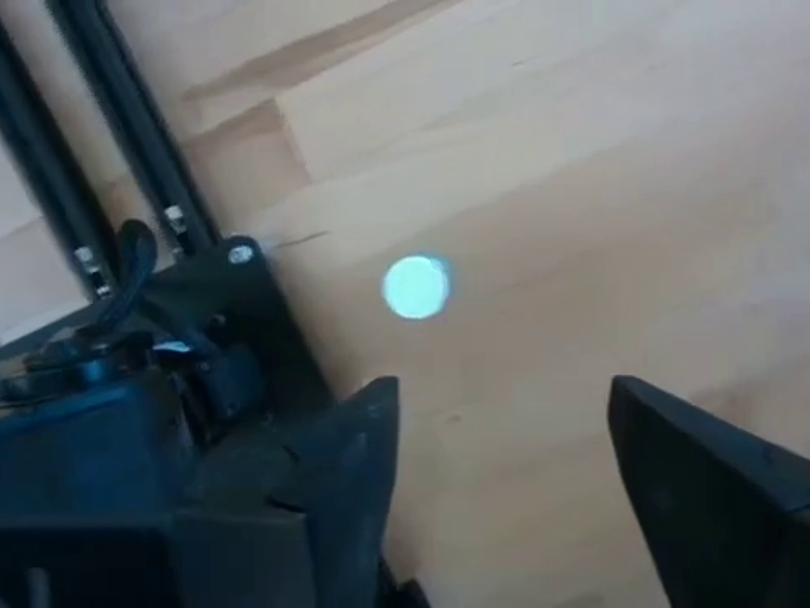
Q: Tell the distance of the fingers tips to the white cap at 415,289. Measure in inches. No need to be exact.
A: approximately 5 in
